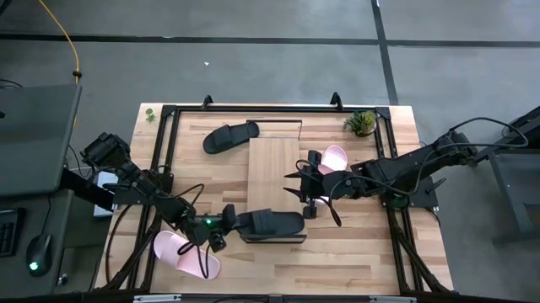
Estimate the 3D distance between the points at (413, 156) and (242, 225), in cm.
54.6
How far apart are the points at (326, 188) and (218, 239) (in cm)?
35.2
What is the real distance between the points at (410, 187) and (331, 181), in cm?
42.5
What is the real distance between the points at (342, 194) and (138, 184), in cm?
50.9
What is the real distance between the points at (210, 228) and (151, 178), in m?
0.273
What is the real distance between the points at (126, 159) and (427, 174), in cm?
83.7
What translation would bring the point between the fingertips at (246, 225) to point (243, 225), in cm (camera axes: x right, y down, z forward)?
-1.0, -0.5, -1.7
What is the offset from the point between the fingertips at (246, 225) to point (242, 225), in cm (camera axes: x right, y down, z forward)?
-1.2, -0.5, -2.0
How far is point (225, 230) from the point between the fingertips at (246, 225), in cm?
7.2
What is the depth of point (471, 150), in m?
0.665
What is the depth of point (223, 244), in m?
0.802
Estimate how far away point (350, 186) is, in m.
0.575
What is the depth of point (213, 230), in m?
0.810
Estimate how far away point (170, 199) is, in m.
0.759
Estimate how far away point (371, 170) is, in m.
0.630
